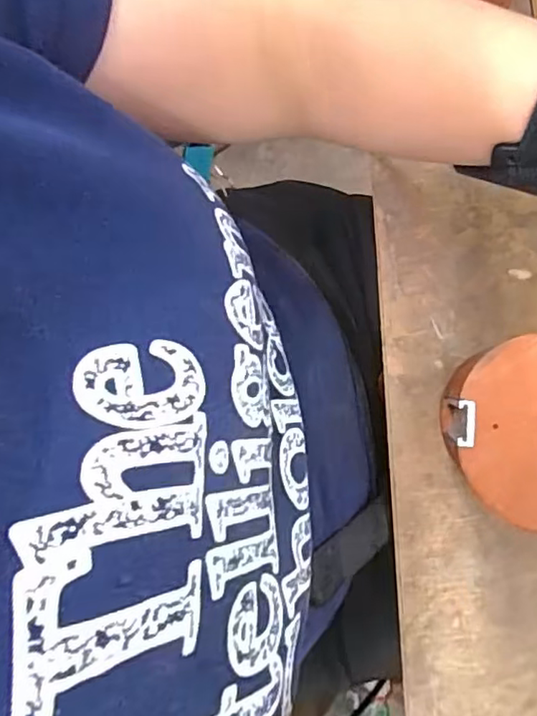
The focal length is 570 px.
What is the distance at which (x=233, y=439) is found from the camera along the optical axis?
200 mm

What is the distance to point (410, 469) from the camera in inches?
13.32

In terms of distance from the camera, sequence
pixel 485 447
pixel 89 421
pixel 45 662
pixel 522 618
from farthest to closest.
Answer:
pixel 522 618
pixel 485 447
pixel 89 421
pixel 45 662

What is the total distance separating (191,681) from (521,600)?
21.4 cm

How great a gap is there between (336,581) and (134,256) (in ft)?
0.67

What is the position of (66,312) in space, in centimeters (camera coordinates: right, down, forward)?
(-5.2, -1.6, 17.1)

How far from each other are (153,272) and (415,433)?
0.669 feet

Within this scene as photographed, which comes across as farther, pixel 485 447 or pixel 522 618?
pixel 522 618

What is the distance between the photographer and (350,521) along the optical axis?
0.33 meters

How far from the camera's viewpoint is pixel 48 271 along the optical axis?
16.6cm

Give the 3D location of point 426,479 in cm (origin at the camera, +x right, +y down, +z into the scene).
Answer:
(9.3, 6.3, 33.6)

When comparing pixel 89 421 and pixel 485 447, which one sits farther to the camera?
pixel 485 447

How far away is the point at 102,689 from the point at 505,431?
0.517ft

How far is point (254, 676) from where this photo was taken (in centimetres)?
20.6

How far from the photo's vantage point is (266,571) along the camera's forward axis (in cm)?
21.5

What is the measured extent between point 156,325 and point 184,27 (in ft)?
0.32

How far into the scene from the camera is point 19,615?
15.1 centimetres

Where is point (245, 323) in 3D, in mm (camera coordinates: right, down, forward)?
(-6, -16, 211)

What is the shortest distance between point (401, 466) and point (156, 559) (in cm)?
20.1

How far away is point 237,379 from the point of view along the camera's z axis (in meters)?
0.20

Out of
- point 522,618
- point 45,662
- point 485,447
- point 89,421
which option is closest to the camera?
point 45,662

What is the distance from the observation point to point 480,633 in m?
0.33

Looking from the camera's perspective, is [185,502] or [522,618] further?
[522,618]
